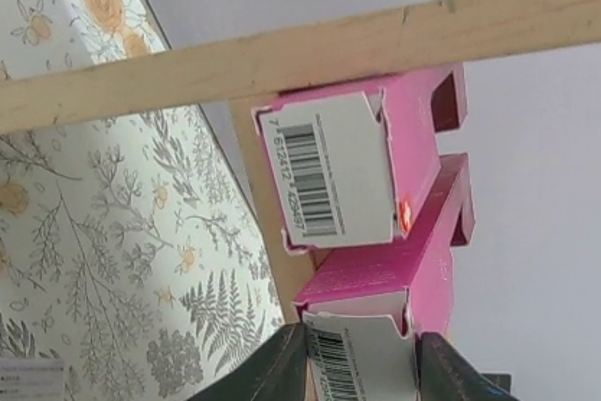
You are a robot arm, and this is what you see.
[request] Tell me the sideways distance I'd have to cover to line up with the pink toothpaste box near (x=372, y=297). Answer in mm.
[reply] right by 3 mm
